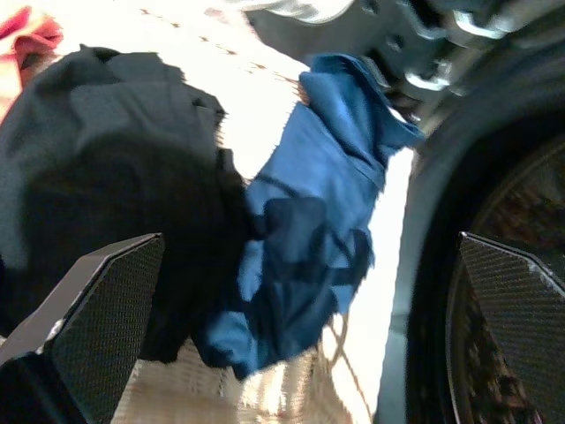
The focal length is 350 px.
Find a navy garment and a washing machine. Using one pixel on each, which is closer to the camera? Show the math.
Navy garment: at (309, 246), depth: about 25.9 cm
Washing machine: at (493, 291), depth: about 9.1 cm
Compare the depths: 9.1 < 25.9
Answer: washing machine
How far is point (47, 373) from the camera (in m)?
0.061
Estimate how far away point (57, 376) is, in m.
0.063
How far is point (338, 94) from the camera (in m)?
0.278
